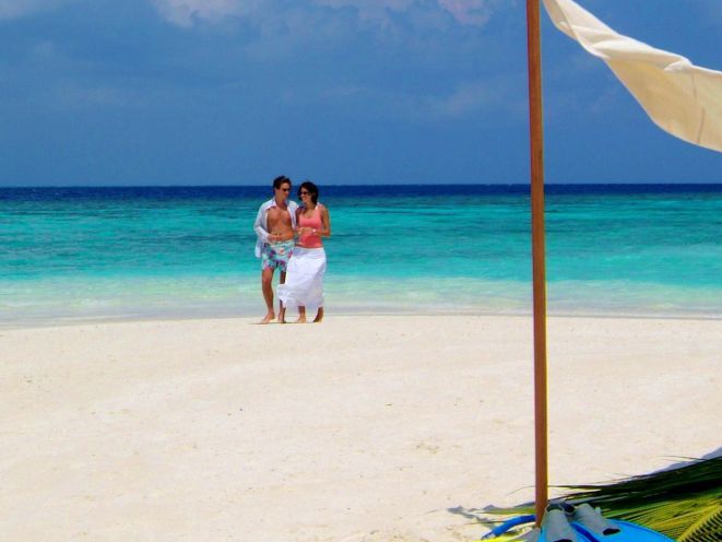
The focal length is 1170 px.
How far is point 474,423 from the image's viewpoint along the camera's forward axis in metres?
6.54

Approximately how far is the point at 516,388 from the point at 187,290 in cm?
1042

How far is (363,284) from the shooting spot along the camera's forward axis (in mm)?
18044

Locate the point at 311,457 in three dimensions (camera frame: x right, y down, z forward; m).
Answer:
(-0.24, 0.92, 5.86)

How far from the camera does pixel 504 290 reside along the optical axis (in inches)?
665

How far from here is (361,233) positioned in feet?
113

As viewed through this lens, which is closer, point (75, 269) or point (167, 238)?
point (75, 269)

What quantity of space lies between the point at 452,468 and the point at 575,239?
25.8 metres

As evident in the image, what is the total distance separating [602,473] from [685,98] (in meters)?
2.00

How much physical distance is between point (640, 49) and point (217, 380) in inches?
181

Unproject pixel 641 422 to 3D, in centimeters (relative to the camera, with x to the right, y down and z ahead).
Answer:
(157, 84, 651)

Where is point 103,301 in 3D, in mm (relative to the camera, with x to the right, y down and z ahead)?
(-3460, 398, 15923)

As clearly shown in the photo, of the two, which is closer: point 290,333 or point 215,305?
point 290,333

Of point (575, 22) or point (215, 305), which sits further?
point (215, 305)

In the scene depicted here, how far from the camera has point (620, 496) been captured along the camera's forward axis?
473 centimetres

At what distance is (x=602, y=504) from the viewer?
466 centimetres

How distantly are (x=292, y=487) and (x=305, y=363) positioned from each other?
10.9 feet

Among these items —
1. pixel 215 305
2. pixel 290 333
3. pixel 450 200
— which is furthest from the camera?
pixel 450 200

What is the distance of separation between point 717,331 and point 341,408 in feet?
16.7

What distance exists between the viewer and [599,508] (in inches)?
180

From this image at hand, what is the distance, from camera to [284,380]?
7.91 metres

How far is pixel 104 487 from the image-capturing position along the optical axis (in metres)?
5.41

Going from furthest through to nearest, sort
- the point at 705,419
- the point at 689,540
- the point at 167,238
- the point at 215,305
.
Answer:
the point at 167,238 → the point at 215,305 → the point at 705,419 → the point at 689,540
